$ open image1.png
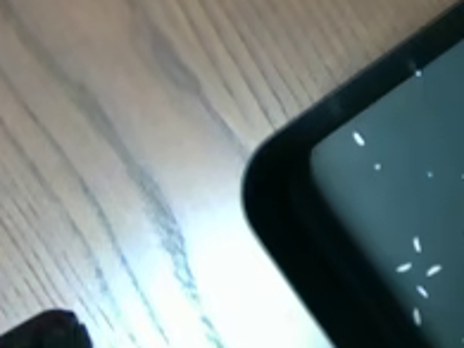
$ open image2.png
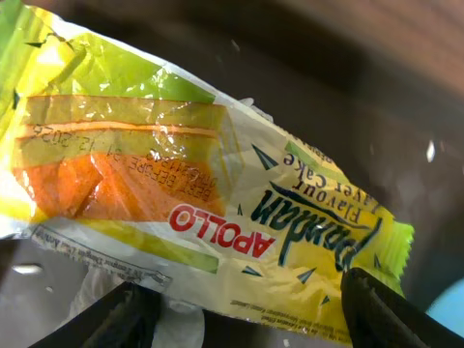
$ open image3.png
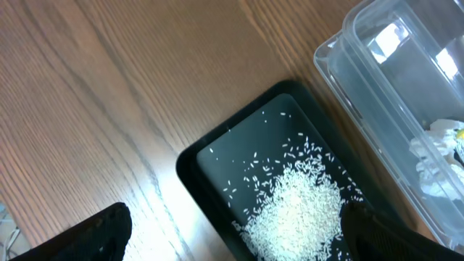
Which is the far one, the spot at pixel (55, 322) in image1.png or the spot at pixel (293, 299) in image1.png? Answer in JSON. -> {"answer": "spot at pixel (293, 299) in image1.png"}
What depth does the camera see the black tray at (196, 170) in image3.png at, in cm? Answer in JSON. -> {"answer_cm": 32.6}
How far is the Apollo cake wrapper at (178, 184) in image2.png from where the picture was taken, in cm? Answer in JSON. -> {"answer_cm": 7.3}
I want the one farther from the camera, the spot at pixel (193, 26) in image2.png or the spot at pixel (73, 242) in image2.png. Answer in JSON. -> {"answer": "spot at pixel (193, 26) in image2.png"}
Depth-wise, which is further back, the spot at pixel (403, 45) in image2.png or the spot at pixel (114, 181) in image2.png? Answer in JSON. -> {"answer": "spot at pixel (403, 45) in image2.png"}
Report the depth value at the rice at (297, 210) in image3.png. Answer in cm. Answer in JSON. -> {"answer_cm": 31.5}
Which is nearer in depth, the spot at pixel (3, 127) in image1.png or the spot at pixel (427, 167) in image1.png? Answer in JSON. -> {"answer": "spot at pixel (427, 167) in image1.png"}
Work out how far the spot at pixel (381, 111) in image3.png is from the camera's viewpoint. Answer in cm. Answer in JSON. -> {"answer_cm": 29.7}
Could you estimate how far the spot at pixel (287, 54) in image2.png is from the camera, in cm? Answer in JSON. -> {"answer_cm": 11.7}
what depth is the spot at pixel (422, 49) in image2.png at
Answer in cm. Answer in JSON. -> {"answer_cm": 13.4}
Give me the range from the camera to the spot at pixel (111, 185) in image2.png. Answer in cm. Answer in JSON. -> {"answer_cm": 7.0}
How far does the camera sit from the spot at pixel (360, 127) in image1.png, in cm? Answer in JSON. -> {"answer_cm": 32.2}
